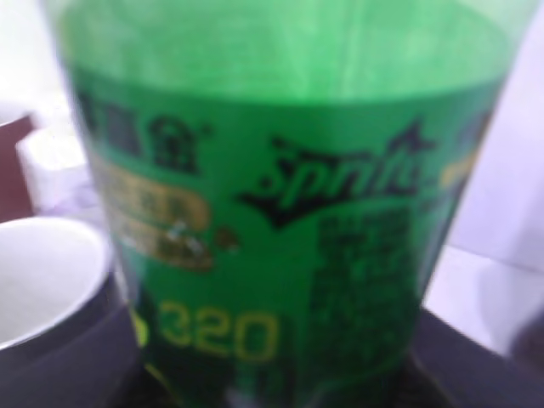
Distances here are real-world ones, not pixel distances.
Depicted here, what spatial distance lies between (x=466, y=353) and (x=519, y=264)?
0.302 m

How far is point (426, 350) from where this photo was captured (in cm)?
6.9

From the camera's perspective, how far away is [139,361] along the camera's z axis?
0.067 metres

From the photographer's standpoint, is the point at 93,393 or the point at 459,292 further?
the point at 459,292

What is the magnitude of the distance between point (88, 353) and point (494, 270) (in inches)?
12.59

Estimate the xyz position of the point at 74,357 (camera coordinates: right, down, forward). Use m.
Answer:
(-0.032, 0.027, 0.068)

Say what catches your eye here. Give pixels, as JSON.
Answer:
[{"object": "sprite", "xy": [280, 213]}, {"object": "dark mug", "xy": [51, 297]}]

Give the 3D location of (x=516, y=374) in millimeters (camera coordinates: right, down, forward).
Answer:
(36, 27, 62)

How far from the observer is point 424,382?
59mm

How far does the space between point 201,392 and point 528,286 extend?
0.311m

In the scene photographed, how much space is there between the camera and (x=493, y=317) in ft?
0.914

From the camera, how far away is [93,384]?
2.37 inches

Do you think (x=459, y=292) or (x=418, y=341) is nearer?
(x=418, y=341)

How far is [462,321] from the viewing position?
27.1 centimetres

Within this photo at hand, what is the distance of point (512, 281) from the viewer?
0.311 meters

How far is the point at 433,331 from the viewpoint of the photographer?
75mm
